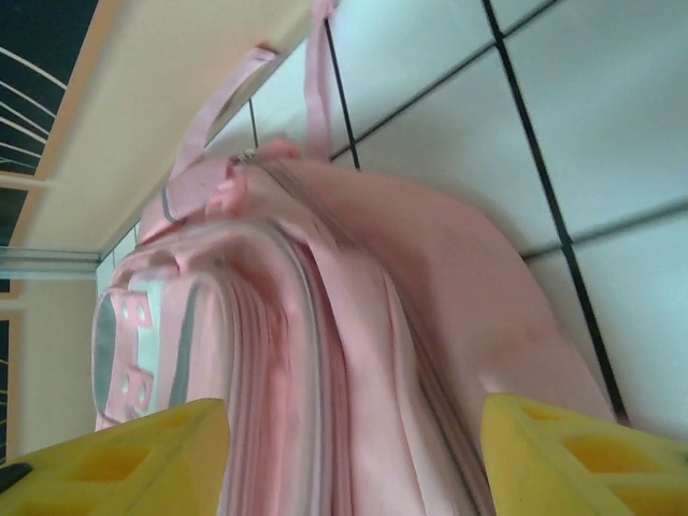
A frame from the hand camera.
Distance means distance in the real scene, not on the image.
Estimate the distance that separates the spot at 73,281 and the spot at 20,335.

11.4 cm

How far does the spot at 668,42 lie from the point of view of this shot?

14.9 cm

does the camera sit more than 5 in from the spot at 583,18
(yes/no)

yes

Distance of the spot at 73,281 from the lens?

72.8 cm

